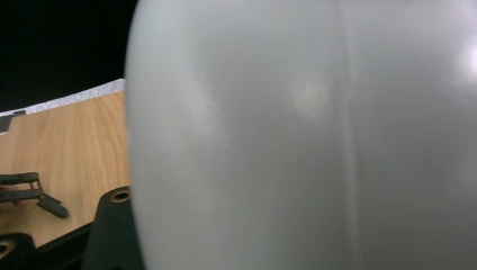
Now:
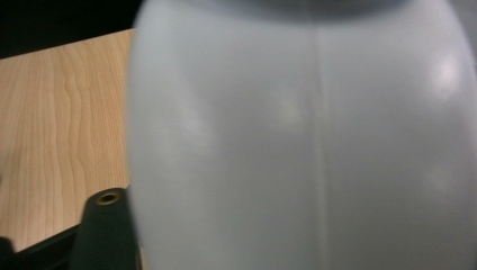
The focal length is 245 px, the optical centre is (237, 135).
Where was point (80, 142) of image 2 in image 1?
[127, 185]
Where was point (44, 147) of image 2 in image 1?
[99, 189]
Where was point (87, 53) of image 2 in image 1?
[120, 104]
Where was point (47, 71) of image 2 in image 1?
[90, 120]
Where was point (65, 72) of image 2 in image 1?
[105, 122]
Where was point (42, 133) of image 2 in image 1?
[95, 177]
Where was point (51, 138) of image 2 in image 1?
[103, 182]
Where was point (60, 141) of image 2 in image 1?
[110, 184]
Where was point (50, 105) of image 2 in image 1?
[97, 152]
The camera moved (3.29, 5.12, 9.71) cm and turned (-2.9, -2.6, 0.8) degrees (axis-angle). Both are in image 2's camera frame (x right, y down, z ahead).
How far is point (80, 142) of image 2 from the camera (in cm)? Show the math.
In image 1: (127, 185)
Lens distortion: small
Without the rotation = (127, 185) rotated by (2.9, 2.6, -0.8) degrees = (142, 173)
Shift in x = 142 − 80 = 62 px
Pixels from centre = 142 − 237 = -95 px
Depth = (focal length × move right − pixels from centre × move ahead) ÷ shift = (245 × 3.29 − (-95) × 9.71) ÷ 62 = (806.05 − (-922.45)) ÷ 62 = 1728.5 ÷ 62 = 27.9 cm
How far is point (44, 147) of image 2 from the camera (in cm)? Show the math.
In image 1: (99, 189)
Lens distortion: small
Without the rotation = (99, 189) rotated by (2.9, 2.6, -0.8) degrees = (115, 177)
Shift in x = 115 − 44 = 71 px
Pixels from centre = 115 − 237 = -122 px
Depth = (focal length × move right − pixels from centre × move ahead) ÷ shift = (245 × 3.29 − (-122) × 9.71) ÷ 71 = (806.05 − (-1184.62)) ÷ 71 = 1990.67 ÷ 71 = 28.0 cm
